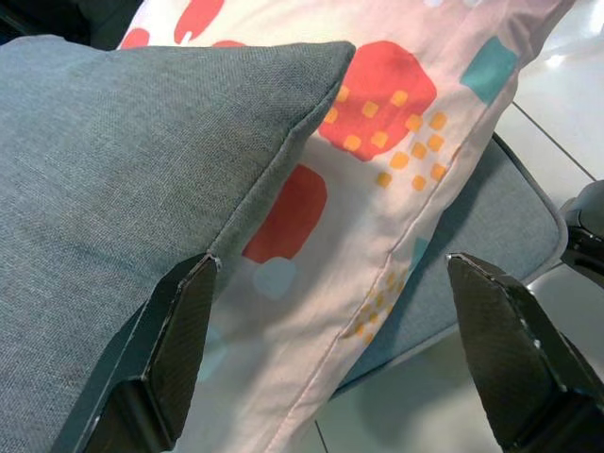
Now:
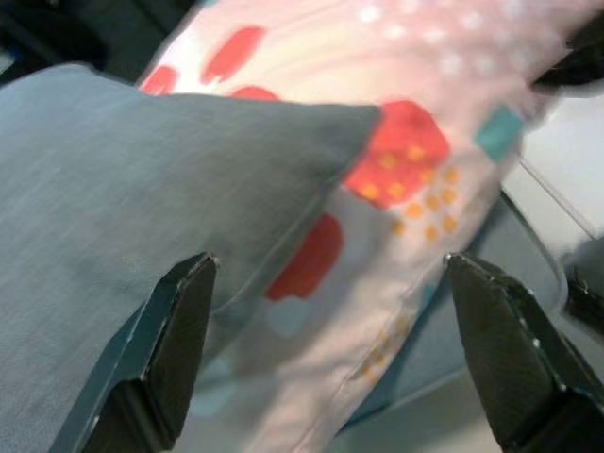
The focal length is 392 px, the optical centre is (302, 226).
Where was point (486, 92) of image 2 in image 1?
[473, 26]
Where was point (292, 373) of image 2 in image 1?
[282, 333]
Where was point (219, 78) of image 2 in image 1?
[189, 36]
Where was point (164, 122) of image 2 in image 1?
[120, 74]
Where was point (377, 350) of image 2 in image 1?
[368, 307]
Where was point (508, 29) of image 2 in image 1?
out of view
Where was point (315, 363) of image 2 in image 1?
[305, 323]
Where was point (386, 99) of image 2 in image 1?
[362, 39]
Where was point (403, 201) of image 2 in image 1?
[387, 151]
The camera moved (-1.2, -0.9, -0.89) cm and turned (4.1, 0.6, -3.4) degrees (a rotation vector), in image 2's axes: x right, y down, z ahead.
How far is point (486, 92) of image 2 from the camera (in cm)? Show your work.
Match in image 1: (473, 26)
Lens distortion: small
With the camera's turn undone = (473, 26) rotated by (-4.1, -0.6, 3.4) degrees = (473, 71)
Disparity in y = 71 - 92 = -21 px
Pixels from centre = 71 - 226 = -155 px
Depth = (focal length · move down - pixels from centre · move ahead) / disparity = (392 · (-0.9) - (-155) · (-0.89)) / (-21) = (-352.8 - 137.95) / (-21) = -490.75 / (-21) = 23.4 cm
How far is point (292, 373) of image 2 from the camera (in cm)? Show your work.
Match in image 1: (282, 333)
Lens distortion: small
With the camera's turn undone = (282, 333) rotated by (-4.1, -0.6, 3.4) degrees = (270, 362)
Disparity in x = 270 - 292 = -22 px
Pixels from centre = 270 - 302 = -32 px
Depth = (focal length · move right - pixels from centre · move ahead) / disparity = (392 · (-1.2) - (-32) · (-0.89)) / (-22) = (-470.4 - 28.48) / (-22) = -498.88 / (-22) = 22.7 cm
